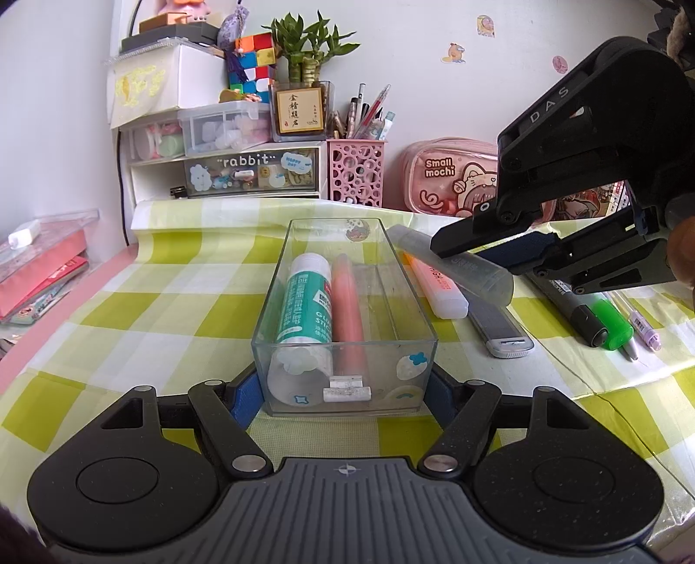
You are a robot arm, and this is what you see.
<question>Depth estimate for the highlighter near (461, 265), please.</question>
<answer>Around 14.6 cm</answer>
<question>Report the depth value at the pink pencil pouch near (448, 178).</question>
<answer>Around 36.4 cm</answer>
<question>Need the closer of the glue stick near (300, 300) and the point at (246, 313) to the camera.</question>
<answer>The glue stick near (300, 300)</answer>
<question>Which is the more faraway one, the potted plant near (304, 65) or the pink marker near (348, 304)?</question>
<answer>The potted plant</answer>
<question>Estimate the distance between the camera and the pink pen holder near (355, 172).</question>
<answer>Around 38.7 cm</answer>
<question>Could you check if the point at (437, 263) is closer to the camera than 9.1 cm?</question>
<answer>No</answer>
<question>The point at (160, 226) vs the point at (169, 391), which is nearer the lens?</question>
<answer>The point at (169, 391)</answer>
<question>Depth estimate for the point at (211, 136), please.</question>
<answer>Around 27.5 cm</answer>
